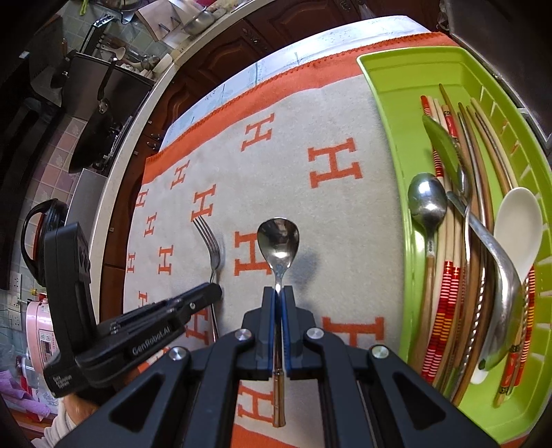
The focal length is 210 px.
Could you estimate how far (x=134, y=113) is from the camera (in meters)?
0.572

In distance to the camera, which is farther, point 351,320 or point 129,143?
point 129,143

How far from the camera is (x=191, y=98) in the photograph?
647mm

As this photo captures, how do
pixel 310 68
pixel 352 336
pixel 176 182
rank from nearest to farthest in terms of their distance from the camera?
1. pixel 352 336
2. pixel 310 68
3. pixel 176 182

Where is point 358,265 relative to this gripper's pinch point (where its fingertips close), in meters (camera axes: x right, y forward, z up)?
(0.054, 0.005, 0.017)

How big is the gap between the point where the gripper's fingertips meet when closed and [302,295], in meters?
0.029

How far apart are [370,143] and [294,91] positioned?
5.23 inches

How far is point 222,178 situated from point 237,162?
0.027m

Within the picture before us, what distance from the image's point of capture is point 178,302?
0.488 feet

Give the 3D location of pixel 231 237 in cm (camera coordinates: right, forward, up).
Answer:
(-4.5, 20.6, -0.1)

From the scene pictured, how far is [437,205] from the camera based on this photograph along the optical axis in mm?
100

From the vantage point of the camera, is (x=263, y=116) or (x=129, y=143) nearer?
(x=263, y=116)

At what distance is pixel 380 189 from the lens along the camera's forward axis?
5.41 inches

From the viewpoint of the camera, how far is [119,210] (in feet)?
1.389

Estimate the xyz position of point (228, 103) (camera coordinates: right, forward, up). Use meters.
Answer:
(-0.082, 0.296, 0.225)

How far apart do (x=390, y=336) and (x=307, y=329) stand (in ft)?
0.227

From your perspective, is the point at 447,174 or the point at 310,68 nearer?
the point at 447,174

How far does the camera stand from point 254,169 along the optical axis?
0.701 feet

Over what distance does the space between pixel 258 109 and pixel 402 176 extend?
225 mm

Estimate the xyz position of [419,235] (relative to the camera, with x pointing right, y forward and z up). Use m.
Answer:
(0.091, 0.112, 0.001)

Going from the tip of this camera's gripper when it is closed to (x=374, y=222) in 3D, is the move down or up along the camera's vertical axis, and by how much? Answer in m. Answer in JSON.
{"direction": "up", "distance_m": 0.046}

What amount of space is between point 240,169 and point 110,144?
710 millimetres

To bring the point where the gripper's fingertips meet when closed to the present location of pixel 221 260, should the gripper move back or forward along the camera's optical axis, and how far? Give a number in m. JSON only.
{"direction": "forward", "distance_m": 0.078}

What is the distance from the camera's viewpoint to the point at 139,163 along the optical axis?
47.8 cm

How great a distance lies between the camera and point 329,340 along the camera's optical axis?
0.247ft

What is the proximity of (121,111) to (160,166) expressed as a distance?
0.622 m

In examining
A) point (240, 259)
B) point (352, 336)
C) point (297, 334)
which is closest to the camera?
point (297, 334)
